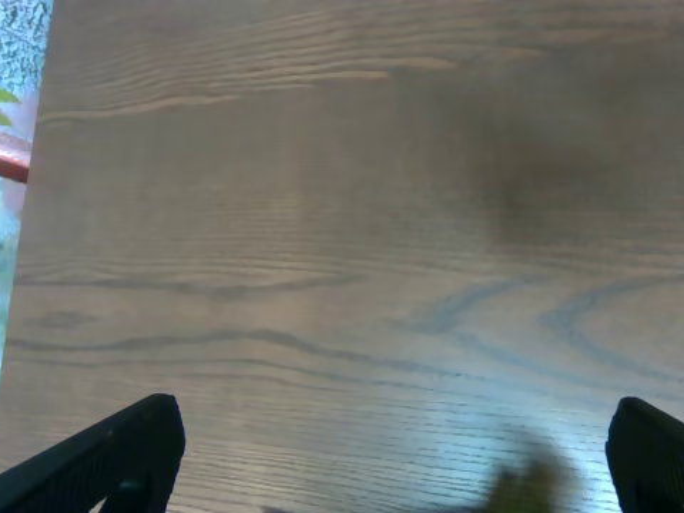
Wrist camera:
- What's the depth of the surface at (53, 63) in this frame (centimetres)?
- 59.4 cm
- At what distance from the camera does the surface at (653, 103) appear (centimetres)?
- 31.8 cm
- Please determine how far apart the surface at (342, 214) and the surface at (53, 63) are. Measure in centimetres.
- 43.9 cm
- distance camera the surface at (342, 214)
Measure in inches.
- 16.1 in
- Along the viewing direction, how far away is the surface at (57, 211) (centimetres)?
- 55.6 cm
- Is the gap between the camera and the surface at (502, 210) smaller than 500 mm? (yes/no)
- yes
